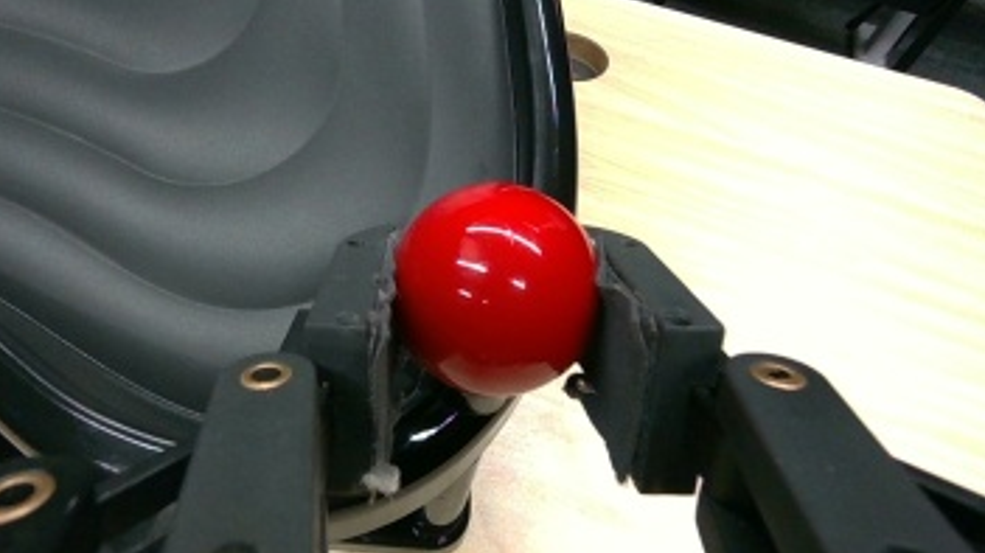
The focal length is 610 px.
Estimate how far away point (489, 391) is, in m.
0.093
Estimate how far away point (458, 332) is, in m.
0.088
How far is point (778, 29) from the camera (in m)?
1.517
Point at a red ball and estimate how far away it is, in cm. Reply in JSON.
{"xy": [495, 248], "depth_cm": 8.9}
